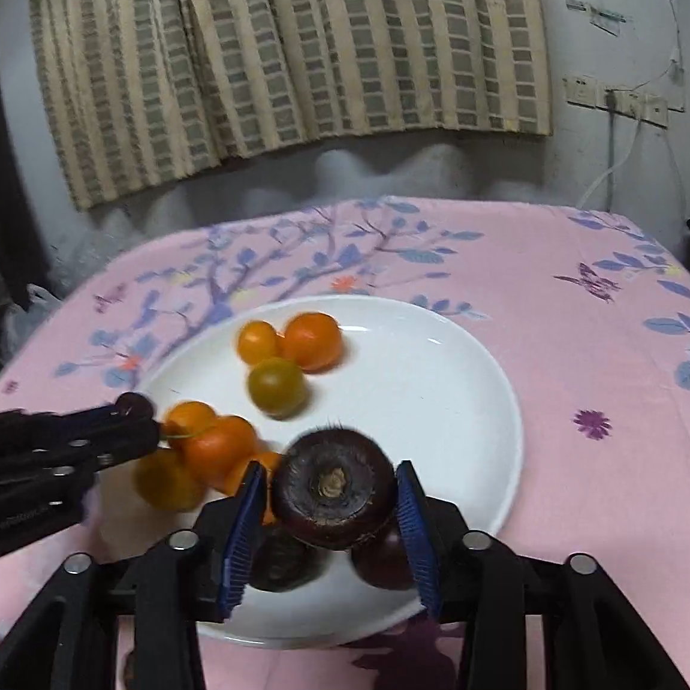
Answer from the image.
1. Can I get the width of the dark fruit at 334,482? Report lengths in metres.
Approximately 0.037 m.
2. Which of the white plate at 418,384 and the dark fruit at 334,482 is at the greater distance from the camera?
The white plate, it's more distant.
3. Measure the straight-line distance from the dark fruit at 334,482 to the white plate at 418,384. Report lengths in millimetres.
Roughly 147 mm.
